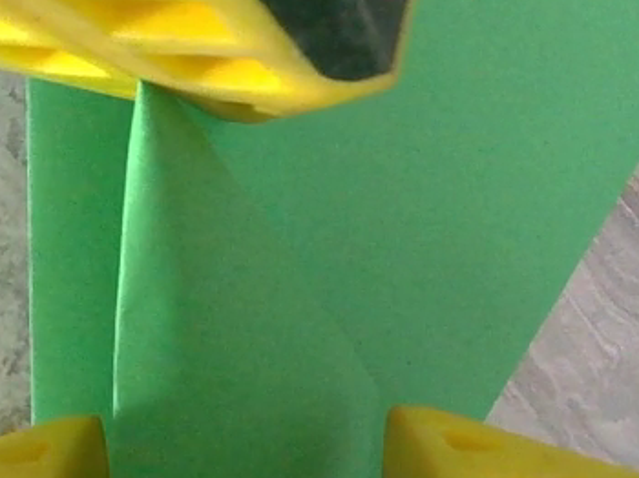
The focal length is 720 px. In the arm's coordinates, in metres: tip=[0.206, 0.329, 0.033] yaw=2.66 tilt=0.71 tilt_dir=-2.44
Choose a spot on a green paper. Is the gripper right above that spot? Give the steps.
Green paper: at (333, 267)
Where the gripper would land: (240, 444)
Offset right in the image ≈ 0.018 m
Offset up in the image ≈ 0.024 m
Image right, in the arm's axes = (cos(yaw), sin(yaw)) = (cos(2.66), sin(2.66)) = (-0.886, 0.463)
Image up, in the arm's axes = (-sin(yaw), cos(yaw)) = (-0.463, -0.886)
Move = offset right × image right + offset up × image up = 0.018 × (-0.886, 0.463) + 0.024 × (-0.463, -0.886) = (-0.027, -0.013) m
Goal = tip + move = (0.206, 0.329) + (-0.027, -0.013) = (0.179, 0.316) m
Distance to move = √((-0.027)² + (-0.013)²) = 0.030 m
Lined up (within 0.02 m)? 0.030 ≥ 0.02, so no
